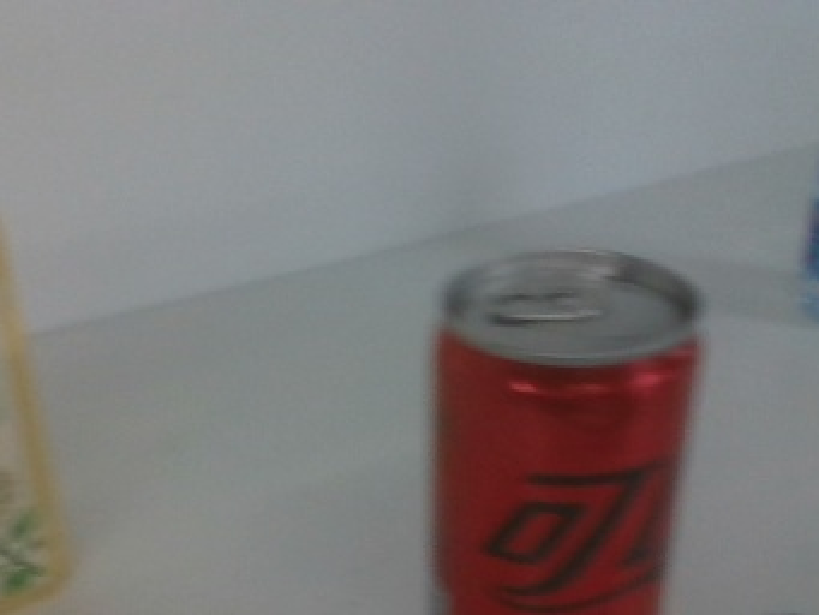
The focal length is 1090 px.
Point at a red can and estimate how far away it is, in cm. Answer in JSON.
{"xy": [568, 344], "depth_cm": 21.2}
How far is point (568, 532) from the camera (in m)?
0.226
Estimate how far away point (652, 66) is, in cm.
68.7
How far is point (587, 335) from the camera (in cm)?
21.5
